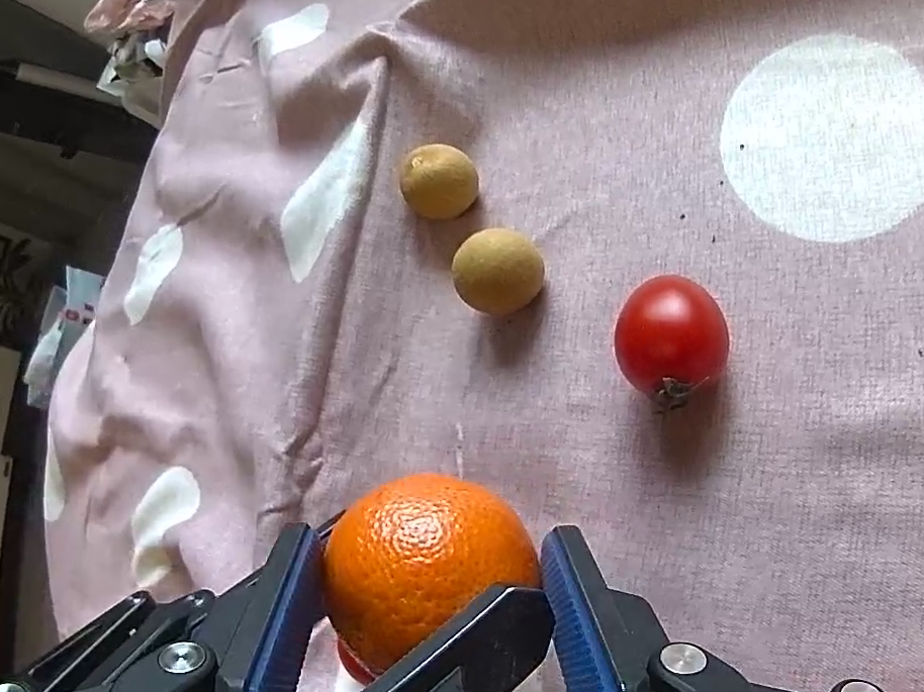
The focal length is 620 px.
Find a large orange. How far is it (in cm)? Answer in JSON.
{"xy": [422, 544], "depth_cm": 10.8}
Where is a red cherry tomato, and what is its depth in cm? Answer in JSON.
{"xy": [668, 329], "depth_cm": 12.8}
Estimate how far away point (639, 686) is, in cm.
7.2
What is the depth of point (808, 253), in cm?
13.1
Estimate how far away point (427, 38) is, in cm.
22.2
